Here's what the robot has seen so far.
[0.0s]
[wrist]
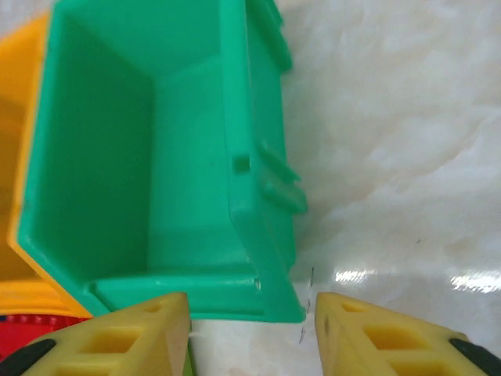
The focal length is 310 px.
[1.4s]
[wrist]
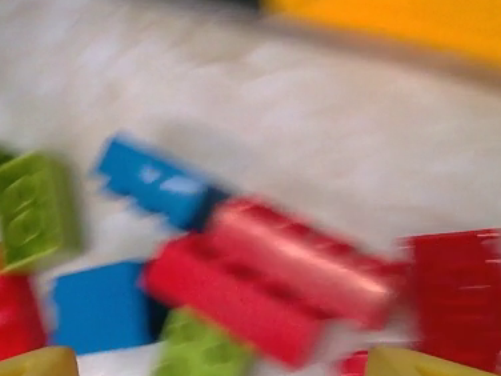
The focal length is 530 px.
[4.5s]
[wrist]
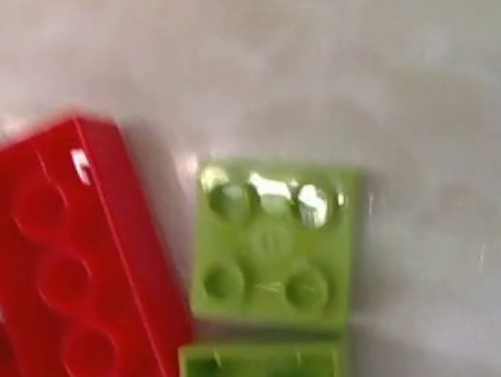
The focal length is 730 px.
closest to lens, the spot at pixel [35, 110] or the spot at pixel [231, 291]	the spot at pixel [231, 291]
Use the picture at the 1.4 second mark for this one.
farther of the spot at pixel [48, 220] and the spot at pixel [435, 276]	the spot at pixel [48, 220]
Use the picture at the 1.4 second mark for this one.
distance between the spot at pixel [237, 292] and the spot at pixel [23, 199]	11 cm
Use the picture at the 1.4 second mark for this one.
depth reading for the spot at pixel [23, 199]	23 cm
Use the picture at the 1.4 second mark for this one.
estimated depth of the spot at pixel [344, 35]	22 cm
